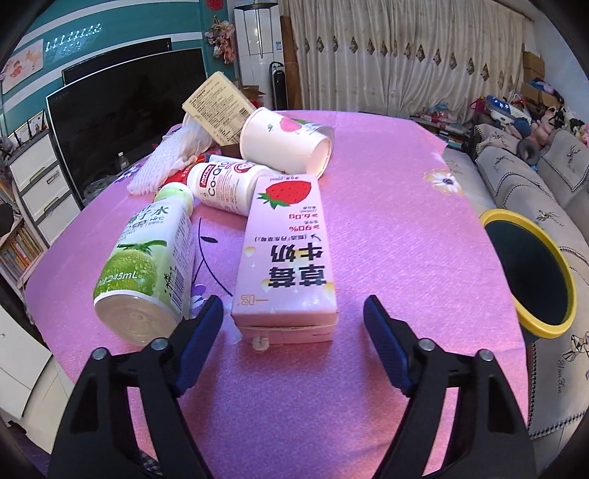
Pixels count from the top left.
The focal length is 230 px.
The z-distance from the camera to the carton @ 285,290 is 4in.
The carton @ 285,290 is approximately 2in in width.
